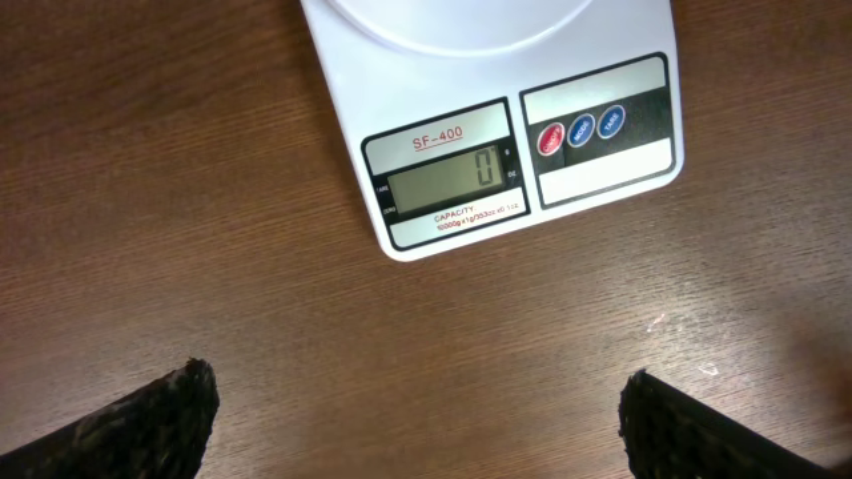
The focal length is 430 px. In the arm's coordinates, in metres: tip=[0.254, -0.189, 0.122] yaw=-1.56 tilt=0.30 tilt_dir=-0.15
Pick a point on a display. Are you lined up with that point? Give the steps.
Display: at (466, 173)
Going straight down, the gripper lands at: (412, 264)
Offset right in the picture ≈ 0.025 m
Offset up in the picture ≈ 0.048 m
Picture right, in the arm's axes = (cos(yaw), sin(yaw)) = (cos(-1.56), sin(-1.56)) = (0.011, -1.000)
Picture up, in the arm's axes = (-sin(yaw), cos(yaw)) = (1.000, 0.011)
Move = offset right · picture right + offset up · picture up = 0.025 · (0.011, -1.000) + 0.048 · (1.000, 0.011) = (0.048, -0.024) m
Goal = tip + move = (0.254, -0.189) + (0.048, -0.024) = (0.302, -0.213) m
Distance to move = √(0.048² + (-0.024)²) = 0.054 m
Lined up (within 0.02 m)? 0.054 ≥ 0.02, so no
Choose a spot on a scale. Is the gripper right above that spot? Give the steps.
Scale: at (507, 97)
Going straight down, the gripper lands at: (412, 264)
Offset right in the picture ≈ 0.041 m
Offset up in the picture ≈ 0.081 m
Picture right, in the arm's axes = (cos(yaw), sin(yaw)) = (cos(-1.56), sin(-1.56)) = (0.011, -1.000)
Picture up, in the arm's axes = (-sin(yaw), cos(yaw)) = (1.000, 0.011)
Move = offset right · picture right + offset up · picture up = 0.041 · (0.011, -1.000) + 0.081 · (1.000, 0.011) = (0.081, -0.040) m
Goal = tip + move = (0.254, -0.189) + (0.081, -0.040) = (0.335, -0.229) m
Distance to move = √(0.081² + (-0.040)²) = 0.090 m
Lined up (within 0.02 m)? 0.090 ≥ 0.02, so no
